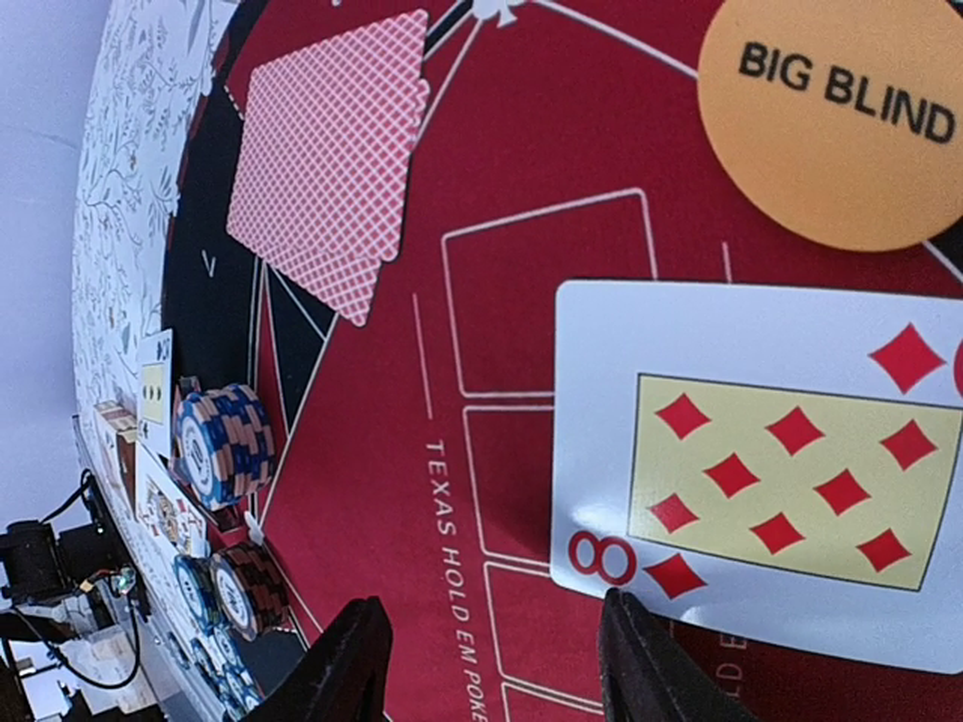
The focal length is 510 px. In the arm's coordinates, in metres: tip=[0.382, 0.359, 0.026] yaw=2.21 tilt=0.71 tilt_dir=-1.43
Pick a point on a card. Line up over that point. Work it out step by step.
Card: at (757, 455)
Where the gripper would land: (531, 587)
Offset right in the picture ≈ 0.044 m
Offset up in the picture ≈ 0.038 m
Picture right, in the arm's axes = (cos(yaw), sin(yaw)) = (cos(2.21), sin(2.21)) = (-0.597, 0.803)
Picture up, in the arm's axes = (-sin(yaw), cos(yaw)) = (-0.803, -0.597)
Move = offset right × picture right + offset up × picture up = 0.044 × (-0.597, 0.803) + 0.038 × (-0.803, -0.597) = (-0.057, 0.013) m
Target = tip + move = (0.382, 0.359) + (-0.057, 0.013) = (0.325, 0.372) m
Length of the move = √((-0.057)² + 0.013²) = 0.058 m
Already lined up (within 0.02 m)? 0.058 ≥ 0.02, so no
